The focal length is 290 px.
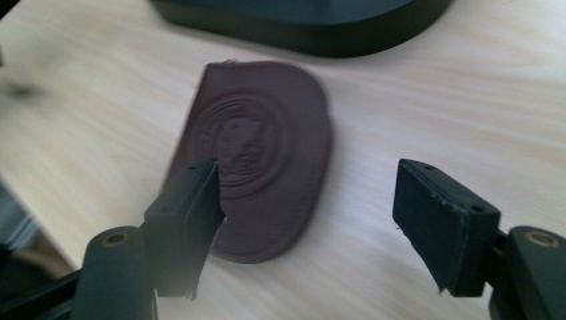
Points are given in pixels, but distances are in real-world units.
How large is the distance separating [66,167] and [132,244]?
0.740 feet

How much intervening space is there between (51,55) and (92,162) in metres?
0.185

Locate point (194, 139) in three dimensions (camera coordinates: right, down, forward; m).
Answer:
(-0.049, -0.011, 0.162)

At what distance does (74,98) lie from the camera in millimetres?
274

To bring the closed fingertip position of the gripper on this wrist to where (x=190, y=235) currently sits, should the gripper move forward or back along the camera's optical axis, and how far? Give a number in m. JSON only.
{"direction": "back", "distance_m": 0.040}

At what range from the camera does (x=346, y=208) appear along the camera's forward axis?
0.156m

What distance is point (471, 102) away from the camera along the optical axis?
0.519 feet

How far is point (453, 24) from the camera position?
181 millimetres

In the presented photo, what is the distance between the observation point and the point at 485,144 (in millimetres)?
147

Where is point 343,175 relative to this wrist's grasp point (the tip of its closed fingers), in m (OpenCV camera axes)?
(0.026, 0.002, 0.051)

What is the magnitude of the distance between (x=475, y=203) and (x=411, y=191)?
0.021 m

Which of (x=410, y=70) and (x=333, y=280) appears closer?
(x=333, y=280)

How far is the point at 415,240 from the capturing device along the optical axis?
89mm

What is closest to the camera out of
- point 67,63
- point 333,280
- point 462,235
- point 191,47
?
point 462,235

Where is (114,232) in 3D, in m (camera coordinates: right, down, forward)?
(-0.040, 0.017, 0.068)

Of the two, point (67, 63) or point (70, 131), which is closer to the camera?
point (70, 131)

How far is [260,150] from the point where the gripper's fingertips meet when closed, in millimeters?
43

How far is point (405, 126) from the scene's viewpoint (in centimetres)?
16.4

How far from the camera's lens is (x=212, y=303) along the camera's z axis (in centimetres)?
15.5

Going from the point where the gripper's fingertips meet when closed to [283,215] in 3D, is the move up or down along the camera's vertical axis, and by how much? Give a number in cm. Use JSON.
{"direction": "down", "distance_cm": 2.0}

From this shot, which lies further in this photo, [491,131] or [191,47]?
[191,47]

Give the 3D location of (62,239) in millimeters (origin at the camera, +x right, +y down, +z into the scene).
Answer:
(-157, 57, 205)

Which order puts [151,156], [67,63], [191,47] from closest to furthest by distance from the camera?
1. [151,156]
2. [191,47]
3. [67,63]

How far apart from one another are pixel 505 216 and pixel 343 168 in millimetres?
78

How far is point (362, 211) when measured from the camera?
15.3 cm

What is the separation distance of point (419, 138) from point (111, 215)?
205 mm

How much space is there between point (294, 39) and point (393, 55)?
6.6 centimetres
